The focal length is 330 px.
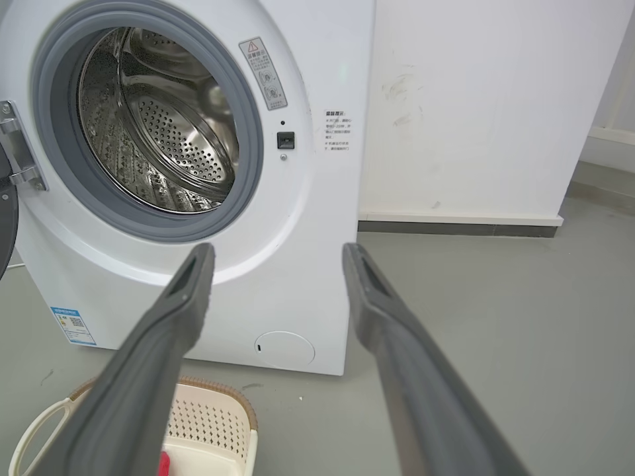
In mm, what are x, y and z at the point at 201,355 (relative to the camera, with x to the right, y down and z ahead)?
(-239, 242, 646)

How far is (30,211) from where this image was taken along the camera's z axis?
484 mm

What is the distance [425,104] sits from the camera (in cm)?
93.2

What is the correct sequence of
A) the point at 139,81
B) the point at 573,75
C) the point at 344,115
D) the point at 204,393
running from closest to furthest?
the point at 344,115 < the point at 204,393 < the point at 139,81 < the point at 573,75

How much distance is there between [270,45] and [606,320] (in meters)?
0.964

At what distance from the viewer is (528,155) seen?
1.001 metres

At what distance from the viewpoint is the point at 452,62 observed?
0.876 m

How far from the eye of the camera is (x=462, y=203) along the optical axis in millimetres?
1088

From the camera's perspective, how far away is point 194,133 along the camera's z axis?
79.0 centimetres

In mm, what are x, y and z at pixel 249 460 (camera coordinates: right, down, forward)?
(-81, 268, 383)

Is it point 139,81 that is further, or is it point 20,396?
point 139,81

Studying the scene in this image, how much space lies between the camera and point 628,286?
942 mm

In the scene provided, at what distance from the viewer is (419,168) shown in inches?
40.57

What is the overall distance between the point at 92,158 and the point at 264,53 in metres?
0.363

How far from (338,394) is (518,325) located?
1.541ft

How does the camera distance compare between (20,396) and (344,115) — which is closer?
(344,115)

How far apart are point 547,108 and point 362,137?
2.635ft

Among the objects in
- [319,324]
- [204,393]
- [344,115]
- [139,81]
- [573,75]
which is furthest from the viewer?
[573,75]

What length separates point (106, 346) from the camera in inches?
26.02

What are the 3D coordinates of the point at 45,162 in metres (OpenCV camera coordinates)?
(-0.425, -0.118, 0.453)

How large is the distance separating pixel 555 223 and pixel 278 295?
98.8 centimetres

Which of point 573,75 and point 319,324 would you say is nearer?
point 319,324

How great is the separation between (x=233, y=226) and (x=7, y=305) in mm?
843
